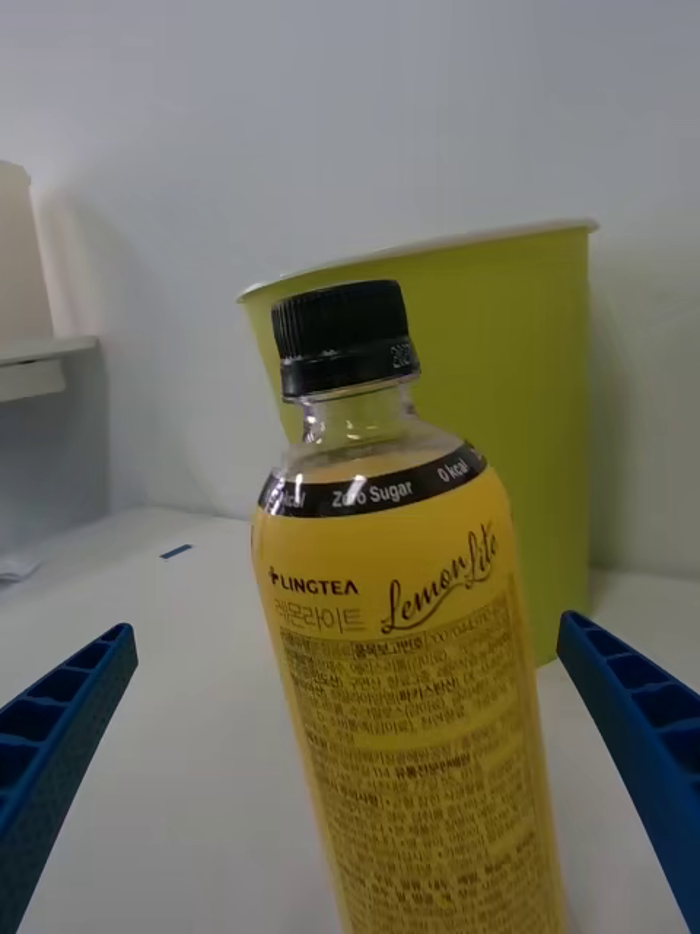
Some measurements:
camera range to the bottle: 11.1 cm.
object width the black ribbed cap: 2.8 cm.
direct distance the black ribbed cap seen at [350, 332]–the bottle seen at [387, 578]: 5.0 cm.
